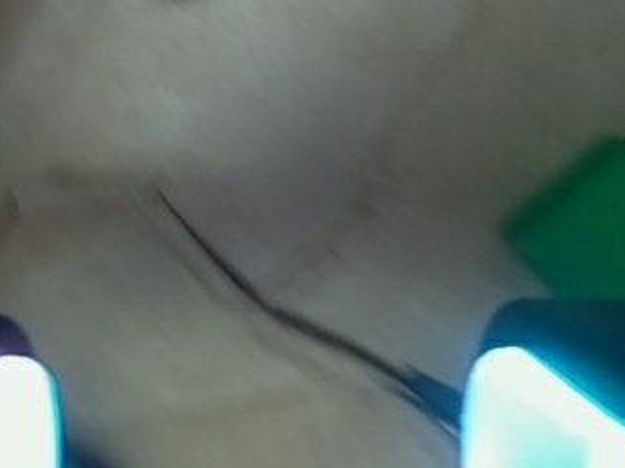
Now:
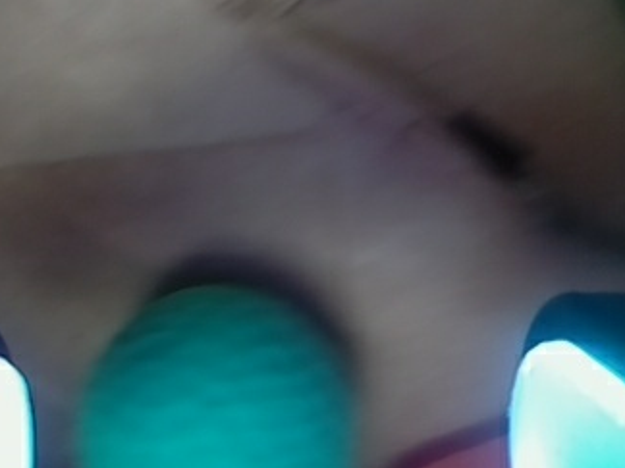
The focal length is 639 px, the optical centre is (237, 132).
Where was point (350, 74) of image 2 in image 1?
[322, 349]
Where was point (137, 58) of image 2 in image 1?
[156, 343]
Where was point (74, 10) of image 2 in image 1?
[105, 309]
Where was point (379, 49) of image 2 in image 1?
[343, 329]
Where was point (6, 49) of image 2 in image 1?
[52, 339]
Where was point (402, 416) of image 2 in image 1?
out of view
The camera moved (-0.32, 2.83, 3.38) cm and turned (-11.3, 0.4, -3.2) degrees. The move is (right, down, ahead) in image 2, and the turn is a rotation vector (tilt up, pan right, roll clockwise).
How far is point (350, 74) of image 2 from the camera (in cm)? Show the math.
Same point in image 1: (322, 349)
Lens distortion: small
Without the rotation = (322, 349) rotated by (11.3, -0.4, 3.2) degrees = (305, 220)
Shift in y = 220 − 74 = 146 px
Pixels from centre = 220 − 132 = 88 px
Depth = (focal length × move down − pixels from centre × move ahead) ÷ shift = (639 × 2.83 − 88 × 3.38) ÷ 146 = (1808.37 − 297.44) ÷ 146 = 1510.93 ÷ 146 = 10.3 cm
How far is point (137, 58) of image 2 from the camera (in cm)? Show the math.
Same point in image 1: (156, 343)
Lens distortion: small
Without the rotation = (156, 343) rotated by (11.3, -0.4, 3.2) degrees = (147, 206)
Shift in y = 206 − 58 = 148 px
Pixels from centre = 206 − 132 = 74 px
Depth = (focal length × move down − pixels from centre × move ahead) ÷ shift = (639 × 2.83 − 74 × 3.38) ÷ 148 = (1808.37 − 250.12) ÷ 148 = 1558.25 ÷ 148 = 10.5 cm
